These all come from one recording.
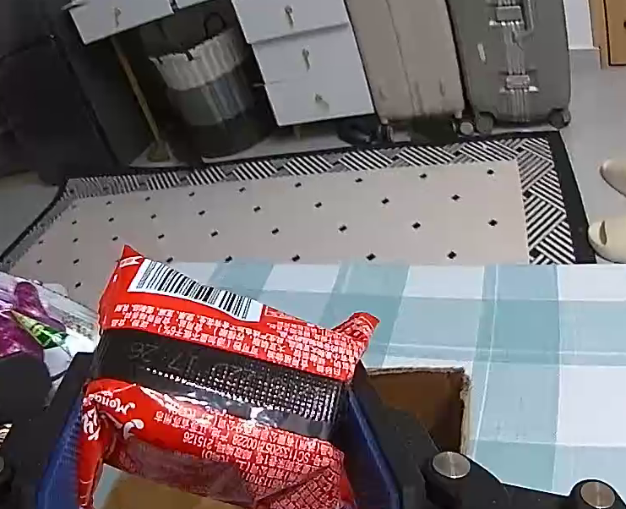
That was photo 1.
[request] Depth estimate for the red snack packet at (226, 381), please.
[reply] 0.11 m
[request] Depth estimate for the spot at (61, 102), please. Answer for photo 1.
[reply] 2.09 m
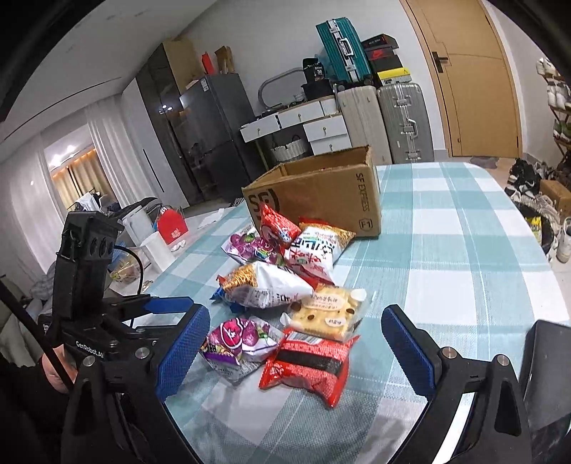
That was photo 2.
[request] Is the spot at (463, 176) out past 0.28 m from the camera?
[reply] Yes
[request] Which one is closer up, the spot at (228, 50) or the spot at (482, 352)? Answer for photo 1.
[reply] The spot at (482, 352)
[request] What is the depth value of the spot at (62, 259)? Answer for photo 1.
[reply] 1.86 m
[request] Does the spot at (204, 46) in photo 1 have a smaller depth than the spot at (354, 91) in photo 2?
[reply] No
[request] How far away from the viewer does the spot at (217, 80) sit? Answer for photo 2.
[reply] 1.81 m
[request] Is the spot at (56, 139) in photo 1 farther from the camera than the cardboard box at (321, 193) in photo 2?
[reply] Yes
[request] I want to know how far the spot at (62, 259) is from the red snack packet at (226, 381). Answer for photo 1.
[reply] 2.00 m
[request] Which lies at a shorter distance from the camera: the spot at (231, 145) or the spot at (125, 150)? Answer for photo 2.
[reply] The spot at (231, 145)
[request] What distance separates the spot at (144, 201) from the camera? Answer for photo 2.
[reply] 1.80 m
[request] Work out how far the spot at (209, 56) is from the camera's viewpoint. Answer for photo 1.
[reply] 1.89 m
